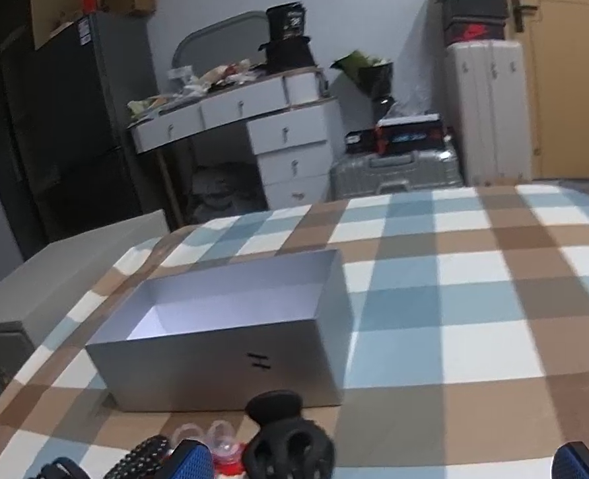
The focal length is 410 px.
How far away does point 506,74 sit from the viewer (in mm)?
1333

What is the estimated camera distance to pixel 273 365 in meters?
0.228

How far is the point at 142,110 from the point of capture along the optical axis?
195.0 centimetres

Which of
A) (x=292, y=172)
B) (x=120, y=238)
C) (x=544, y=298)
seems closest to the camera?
(x=544, y=298)

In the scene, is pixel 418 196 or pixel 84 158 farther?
pixel 84 158

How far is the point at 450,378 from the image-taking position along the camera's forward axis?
0.225 m

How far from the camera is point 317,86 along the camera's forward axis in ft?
5.566

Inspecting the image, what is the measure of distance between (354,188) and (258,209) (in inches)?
26.21

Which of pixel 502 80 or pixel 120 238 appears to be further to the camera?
pixel 502 80

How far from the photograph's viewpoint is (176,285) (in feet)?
1.110

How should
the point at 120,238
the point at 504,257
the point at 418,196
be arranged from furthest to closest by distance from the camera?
the point at 120,238
the point at 418,196
the point at 504,257

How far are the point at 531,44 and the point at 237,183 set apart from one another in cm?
165.3

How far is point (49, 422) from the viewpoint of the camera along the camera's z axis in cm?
29.5

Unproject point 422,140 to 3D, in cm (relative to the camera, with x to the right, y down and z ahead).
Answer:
(43.2, -36.2, 136.3)

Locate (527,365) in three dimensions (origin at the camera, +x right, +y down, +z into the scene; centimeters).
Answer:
(14.3, 7.5, 21.4)

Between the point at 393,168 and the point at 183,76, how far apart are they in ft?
3.719

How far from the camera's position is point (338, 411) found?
0.226 meters

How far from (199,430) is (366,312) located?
0.160m

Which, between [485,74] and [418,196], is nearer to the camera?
[418,196]

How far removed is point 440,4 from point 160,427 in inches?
78.30

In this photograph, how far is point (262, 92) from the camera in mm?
1653

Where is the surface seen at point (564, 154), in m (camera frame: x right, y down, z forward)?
(1.391, -0.529, 1.813)

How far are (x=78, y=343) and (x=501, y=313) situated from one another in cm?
44.4
